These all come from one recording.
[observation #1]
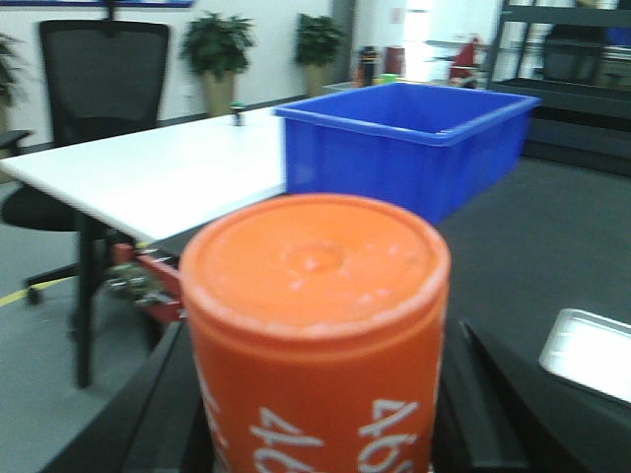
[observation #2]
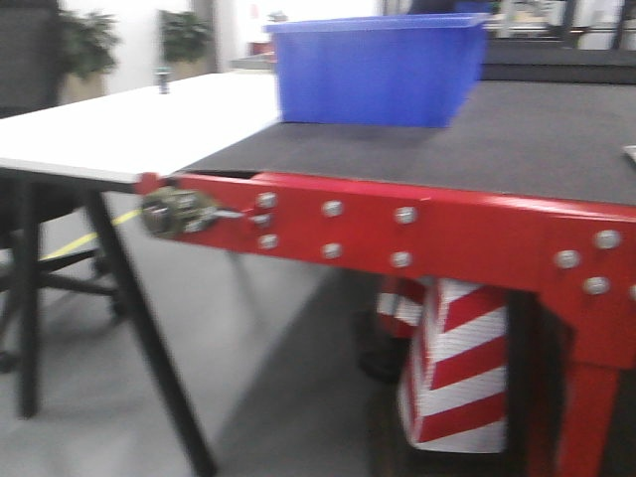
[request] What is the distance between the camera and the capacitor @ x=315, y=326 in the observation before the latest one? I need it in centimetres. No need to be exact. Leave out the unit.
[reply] 7
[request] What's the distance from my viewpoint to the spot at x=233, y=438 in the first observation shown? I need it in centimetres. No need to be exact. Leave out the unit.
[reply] 8
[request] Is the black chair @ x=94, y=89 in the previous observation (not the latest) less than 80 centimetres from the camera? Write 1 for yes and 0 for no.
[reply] 0
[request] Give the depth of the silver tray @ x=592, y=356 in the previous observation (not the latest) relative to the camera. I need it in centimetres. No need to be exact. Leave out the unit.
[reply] 55
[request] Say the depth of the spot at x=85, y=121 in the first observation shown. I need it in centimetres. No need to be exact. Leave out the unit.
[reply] 186
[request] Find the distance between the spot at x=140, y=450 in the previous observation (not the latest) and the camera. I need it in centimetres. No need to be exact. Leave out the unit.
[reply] 7
